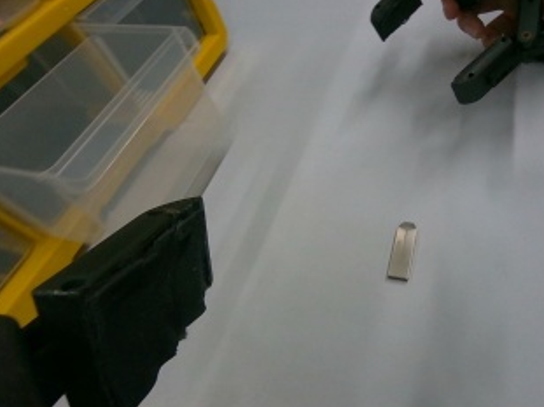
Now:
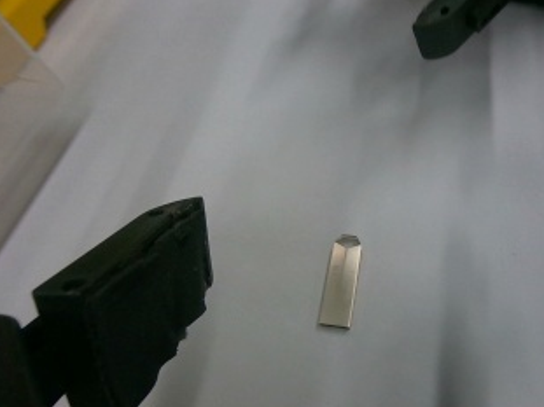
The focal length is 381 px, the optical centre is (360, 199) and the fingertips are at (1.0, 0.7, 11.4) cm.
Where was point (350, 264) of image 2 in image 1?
[409, 240]
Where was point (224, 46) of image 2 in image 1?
[322, 95]
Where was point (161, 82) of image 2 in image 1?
[280, 120]
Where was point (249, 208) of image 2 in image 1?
[339, 205]
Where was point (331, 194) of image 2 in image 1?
[396, 196]
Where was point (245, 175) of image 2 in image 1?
[337, 184]
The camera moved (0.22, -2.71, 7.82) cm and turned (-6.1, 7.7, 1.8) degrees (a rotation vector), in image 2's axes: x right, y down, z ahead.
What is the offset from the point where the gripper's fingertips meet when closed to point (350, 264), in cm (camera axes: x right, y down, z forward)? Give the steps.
Same point in image 1: (409, 240)
Lens distortion: small
Corrected for the turn = (409, 240) rotated by (6.1, -7.7, -1.8) degrees = (358, 198)
Shift in y = 198 - 264 = -66 px
Pixels from centre = 198 - 199 = -1 px
Depth = (focal length * move down - pixels from centre * move ahead) / shift = (381 * (-2.71) - (-1) * 7.82) / (-66) = (-1032.51 - (-7.82)) / (-66) = -1024.69 / (-66) = 15.5 cm
Right of the camera = (x - centre x) * depth / focal length = (350 - 360) * 15.5 / 381 = -0.4 cm
Down from the camera = (y - centre y) * depth / focal length = (264 - 199) * 15.5 / 381 = 2.6 cm
From the fingertips = (right, down, depth) - fingertips = (-0.4, 2.6, 15.5) - (1.0, 0.7, 11.4) = (-1.4, 1.9, 4.1) cm
Is that point where the fingertips would close? no
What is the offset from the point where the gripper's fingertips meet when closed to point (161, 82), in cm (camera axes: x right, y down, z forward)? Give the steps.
Same point in image 1: (280, 120)
Lens distortion: small
Corrected for the turn = (280, 120) rotated by (6.1, -7.7, -1.8) degrees = (218, 76)
Shift in x = 218 - 161 = 57 px
Pixels from centre = 218 - 360 = -142 px
Depth = (focal length * move right - pixels from centre * move ahead) / shift = (381 * 0.22 - (-142) * 7.82) / 57 = (83.82 - (-1110.44)) / 57 = 1194.26 / 57 = 21.0 cm
Right of the camera = (x - centre x) * depth / focal length = (161 - 360) * 21.0 / 381 = -11.0 cm
Down from the camera = (y - centre y) * depth / focal length = (82 - 199) * 21.0 / 381 = -6.4 cm
From the fingertips = (right, down, depth) - fingertips = (-11.0, -6.4, 21.0) - (1.0, 0.7, 11.4) = (-12.0, -7.1, 9.6) cm
Is that point where the fingertips would close? no
